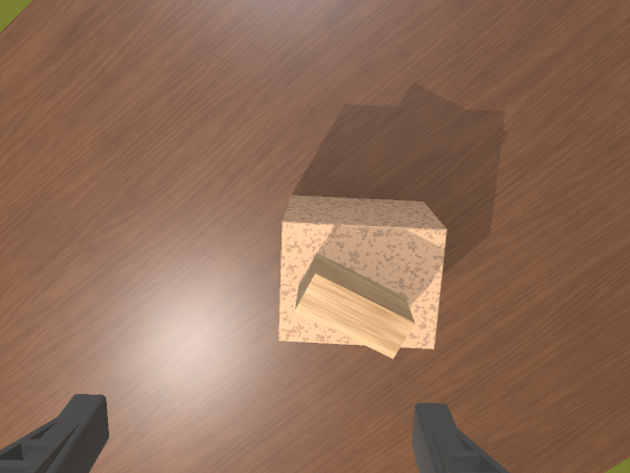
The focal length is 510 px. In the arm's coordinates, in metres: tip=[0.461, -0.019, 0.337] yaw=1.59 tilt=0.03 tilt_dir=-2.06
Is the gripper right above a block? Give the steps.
Block: at (354, 306)
Where the gripper would land: (311, 172)
Error right in the picture ≈ 0.034 m
Error up in the picture ≈ -0.064 m
Picture right, in the arm's axes = (cos(yaw), sin(yaw)) = (cos(1.59), sin(1.59)) = (-0.019, 1.000)
Picture up, in the arm's axes = (-sin(yaw), cos(yaw)) = (-1.000, -0.019)
Move = error right × picture right + error up × picture up = 0.034 × (-0.019, 1.000) + (-0.064) × (-1.000, -0.019) = (0.063, 0.035) m
New position = tip + move = (0.461, -0.019) + (0.063, 0.035) = (0.524, 0.016) m
Length of the move = √(0.063² + 0.035²) = 0.072 m
Lined up (within 0.02 m)? 0.072 ≥ 0.02, so no
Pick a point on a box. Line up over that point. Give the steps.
Box: at (367, 249)
Where the gripper would land: (311, 172)
Error right in the picture ≈ 0.044 m
Error up in the picture ≈ -0.039 m
Picture right, in the arm's axes = (cos(yaw), sin(yaw)) = (cos(1.59), sin(1.59)) = (-0.019, 1.000)
Picture up, in the arm's axes = (-sin(yaw), cos(yaw)) = (-1.000, -0.019)
Move = error right × picture right + error up × picture up = 0.044 × (-0.019, 1.000) + (-0.039) × (-1.000, -0.019) = (0.038, 0.045) m
New position = tip + move = (0.461, -0.019) + (0.038, 0.045) = (0.499, 0.026) m
Length of the move = √(0.038² + 0.045²) = 0.059 m
Lined up before moving (within 0.02 m)? 0.059 ≥ 0.02, so no
